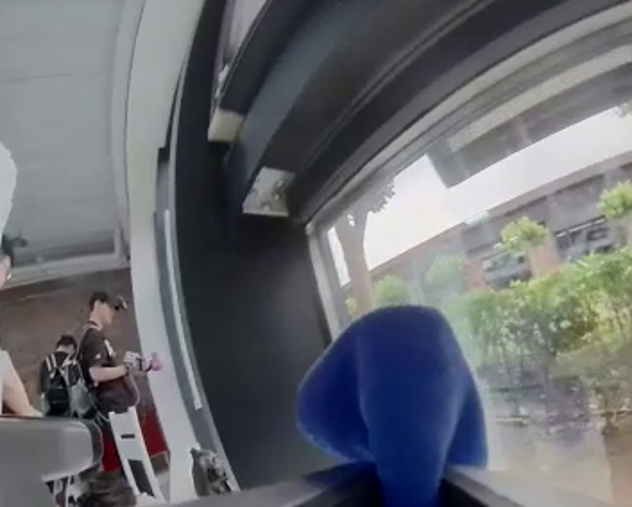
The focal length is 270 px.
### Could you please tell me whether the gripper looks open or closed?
It looks closed, or nearly so, around something soft and blue.

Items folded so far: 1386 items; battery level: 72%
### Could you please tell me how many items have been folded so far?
1386 items

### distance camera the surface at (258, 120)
Roughly 196 millimetres from the viewpoint.

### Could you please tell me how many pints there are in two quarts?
Four pints

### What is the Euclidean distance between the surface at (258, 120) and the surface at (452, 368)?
About 196 millimetres.

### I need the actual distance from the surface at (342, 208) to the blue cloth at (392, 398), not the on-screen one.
Best guess: 196 millimetres.

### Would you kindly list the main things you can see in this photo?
Blue fabric-like item, window, bushes, trees, people, building

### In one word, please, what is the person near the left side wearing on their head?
Cap

